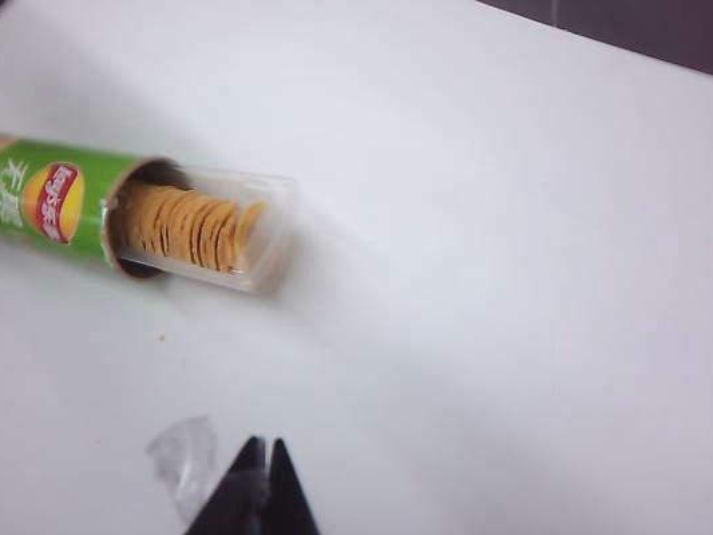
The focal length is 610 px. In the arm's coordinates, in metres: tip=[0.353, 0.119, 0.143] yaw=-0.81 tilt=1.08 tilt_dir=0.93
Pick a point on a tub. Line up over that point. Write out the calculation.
Tub: pixel (14, 187)
Where the gripper would land: (445, 515)
Gap right in the image ≈ -0.209 m
Gap up in the image ≈ 0.155 m
Image right, in the arm's axes = (cos(yaw), sin(yaw)) = (cos(-0.81), sin(-0.81)) = (0.689, -0.724)
Image up, in the arm's axes = (-sin(yaw), cos(yaw)) = (0.724, 0.689)
Move = gap right × image right + gap up × image up = -0.209 × (0.689, -0.724) + 0.155 × (0.724, 0.689) = (-0.032, 0.258) m
New position = tip + move = (0.353, 0.119) + (-0.032, 0.258) = (0.321, 0.377) m
Distance to move = √((-0.032)² + 0.258²) = 0.260 m
Lined up already (within 0.02 m)? 0.260 ≥ 0.02, so no
